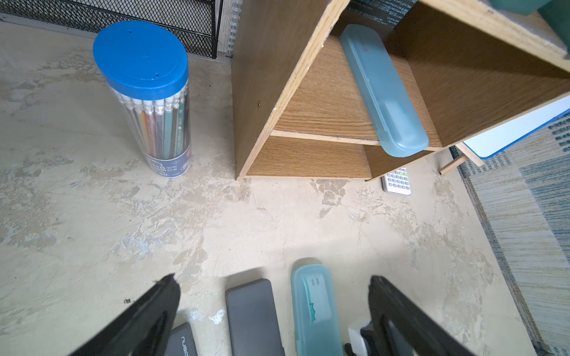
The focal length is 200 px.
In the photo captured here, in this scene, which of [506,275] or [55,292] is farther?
[506,275]

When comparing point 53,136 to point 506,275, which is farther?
point 506,275

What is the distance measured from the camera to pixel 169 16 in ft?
1.270

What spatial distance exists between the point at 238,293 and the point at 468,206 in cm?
69.1

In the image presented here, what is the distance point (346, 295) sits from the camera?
36.5 cm

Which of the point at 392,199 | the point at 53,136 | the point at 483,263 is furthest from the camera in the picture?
the point at 483,263

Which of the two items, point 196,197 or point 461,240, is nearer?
point 196,197

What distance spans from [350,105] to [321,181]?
0.607ft

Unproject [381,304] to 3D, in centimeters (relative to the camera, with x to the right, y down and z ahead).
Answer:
(4.7, 5.5, 8.9)

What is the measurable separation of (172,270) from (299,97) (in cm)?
28.9

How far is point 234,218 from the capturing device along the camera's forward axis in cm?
34.5

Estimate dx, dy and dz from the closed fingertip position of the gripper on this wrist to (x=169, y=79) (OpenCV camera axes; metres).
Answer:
(-0.089, -0.123, 0.070)

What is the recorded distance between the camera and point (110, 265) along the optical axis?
0.882 feet

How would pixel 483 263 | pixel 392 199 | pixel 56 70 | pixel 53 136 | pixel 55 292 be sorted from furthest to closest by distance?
pixel 483 263 → pixel 392 199 → pixel 56 70 → pixel 53 136 → pixel 55 292

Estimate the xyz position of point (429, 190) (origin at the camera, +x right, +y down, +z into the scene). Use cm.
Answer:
(42.1, 4.6, 54.8)

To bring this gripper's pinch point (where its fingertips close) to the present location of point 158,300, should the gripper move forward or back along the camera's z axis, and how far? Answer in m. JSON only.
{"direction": "back", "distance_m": 0.018}

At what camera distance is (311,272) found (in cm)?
34.3

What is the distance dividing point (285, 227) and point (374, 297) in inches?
11.13

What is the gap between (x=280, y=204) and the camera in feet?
1.255

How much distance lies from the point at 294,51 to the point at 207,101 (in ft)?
0.989

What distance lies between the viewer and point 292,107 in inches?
9.45

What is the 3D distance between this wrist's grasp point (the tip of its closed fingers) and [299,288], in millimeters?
268

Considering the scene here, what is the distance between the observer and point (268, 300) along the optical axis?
295 millimetres

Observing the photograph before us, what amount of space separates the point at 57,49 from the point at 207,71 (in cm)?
24.4

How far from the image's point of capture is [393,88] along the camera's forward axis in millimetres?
299

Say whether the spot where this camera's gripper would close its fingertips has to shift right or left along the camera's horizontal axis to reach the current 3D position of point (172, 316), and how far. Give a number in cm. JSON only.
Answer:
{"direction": "left", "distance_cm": 4.5}

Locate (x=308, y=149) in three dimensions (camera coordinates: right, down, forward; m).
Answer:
(0.068, -0.047, 0.422)
